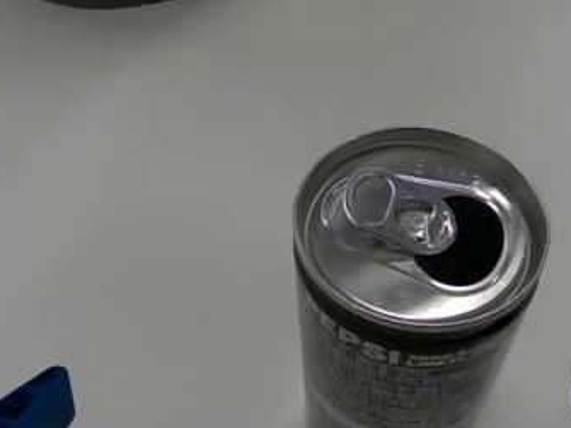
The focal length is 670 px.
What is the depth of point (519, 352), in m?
0.229
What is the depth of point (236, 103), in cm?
31.2
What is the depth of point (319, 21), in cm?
35.3
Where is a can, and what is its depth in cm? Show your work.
Location: (413, 278)
Endpoints: (300, 312), (524, 312)
Apparent size = 524 − 300 = 224 px
True size ≈ 4.6 cm
Distance = focal length × true size ÷ apparent size = 670 × 4.6 ÷ 224 = 13.8 cm
